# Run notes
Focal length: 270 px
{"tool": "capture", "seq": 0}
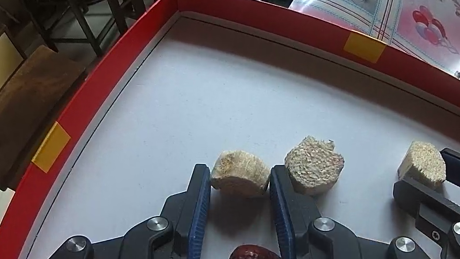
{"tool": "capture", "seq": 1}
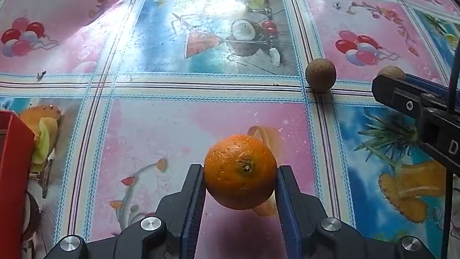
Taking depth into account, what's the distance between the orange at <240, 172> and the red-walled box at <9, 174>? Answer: 12.9 cm
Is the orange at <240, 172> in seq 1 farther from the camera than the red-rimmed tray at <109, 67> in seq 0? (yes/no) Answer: No
